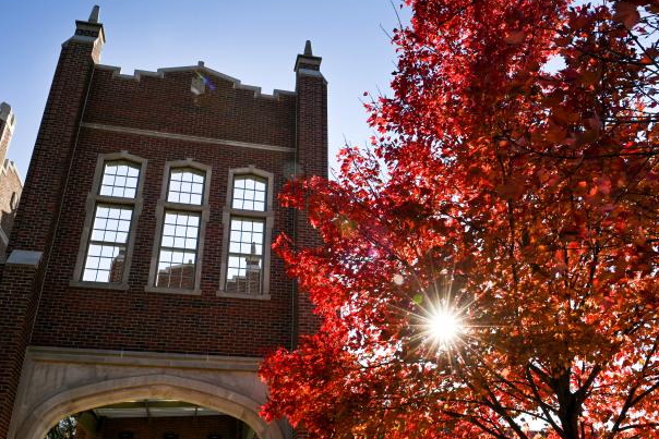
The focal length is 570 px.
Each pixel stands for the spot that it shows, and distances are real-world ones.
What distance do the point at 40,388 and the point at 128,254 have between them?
3010mm

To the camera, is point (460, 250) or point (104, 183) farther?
point (104, 183)

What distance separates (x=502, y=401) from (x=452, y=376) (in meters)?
1.30

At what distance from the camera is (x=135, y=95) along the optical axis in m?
14.2

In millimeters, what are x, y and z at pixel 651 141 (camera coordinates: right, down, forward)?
(2712, -661, 4781)

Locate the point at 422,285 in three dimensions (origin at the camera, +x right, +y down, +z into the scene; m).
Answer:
(1.05, 0.74, 6.40)

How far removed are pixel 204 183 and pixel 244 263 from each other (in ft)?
7.32

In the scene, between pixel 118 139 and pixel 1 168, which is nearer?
pixel 118 139

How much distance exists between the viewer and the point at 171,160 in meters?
13.5

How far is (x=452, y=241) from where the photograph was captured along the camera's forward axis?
20.8 ft

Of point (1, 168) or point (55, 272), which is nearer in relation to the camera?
point (55, 272)

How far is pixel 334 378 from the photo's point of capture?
679 cm

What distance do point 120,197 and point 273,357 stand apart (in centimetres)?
696

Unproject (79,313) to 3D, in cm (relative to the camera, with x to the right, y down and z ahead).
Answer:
(-495, 185, 1134)

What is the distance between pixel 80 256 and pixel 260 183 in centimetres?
433

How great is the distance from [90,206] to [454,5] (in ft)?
29.4

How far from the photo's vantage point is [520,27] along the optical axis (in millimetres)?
5890

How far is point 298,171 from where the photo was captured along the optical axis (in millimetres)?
13831

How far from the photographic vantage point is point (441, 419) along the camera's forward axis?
648 centimetres

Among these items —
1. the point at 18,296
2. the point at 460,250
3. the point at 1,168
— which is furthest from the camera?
the point at 1,168

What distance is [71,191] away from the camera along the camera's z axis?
12671 millimetres

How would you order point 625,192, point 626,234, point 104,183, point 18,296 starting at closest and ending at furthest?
1. point 625,192
2. point 626,234
3. point 18,296
4. point 104,183

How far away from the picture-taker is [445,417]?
6.52m
